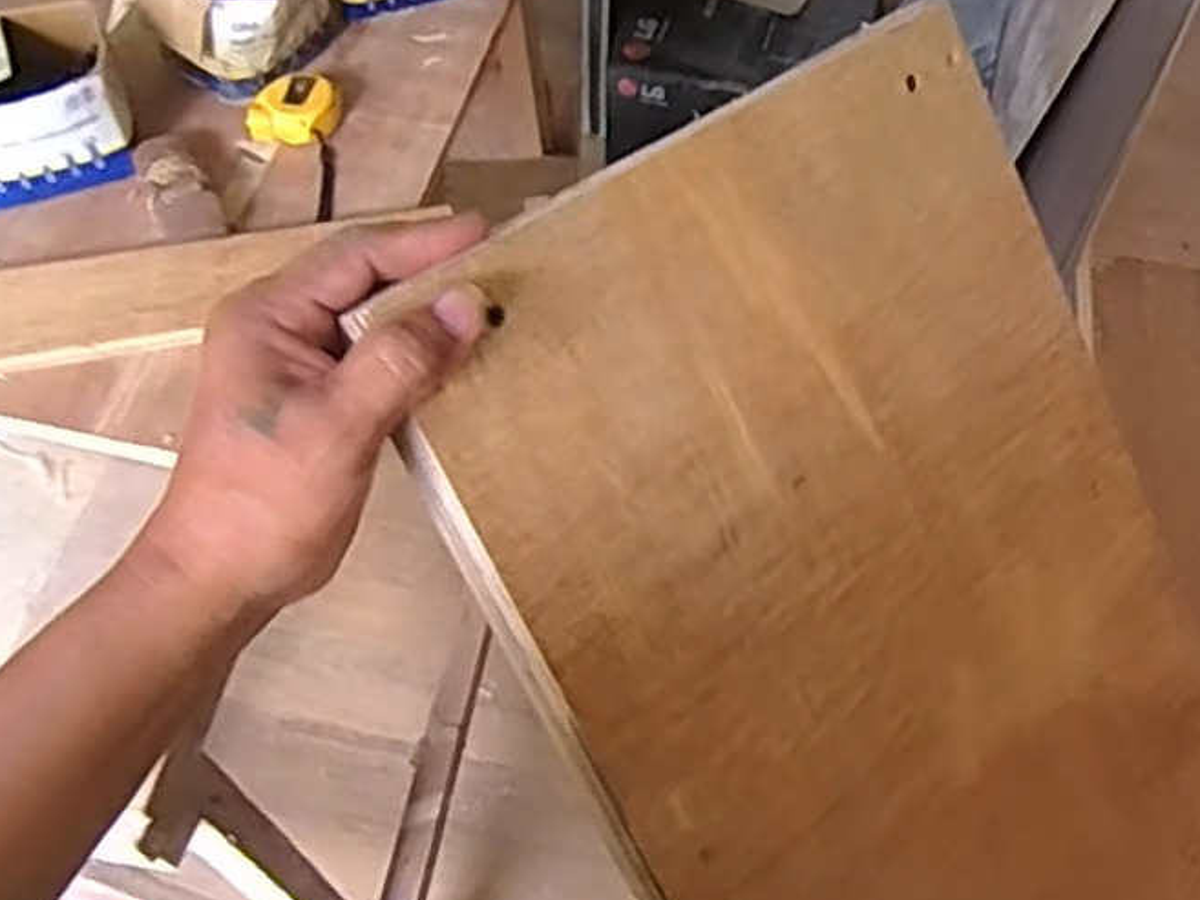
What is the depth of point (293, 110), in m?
0.934
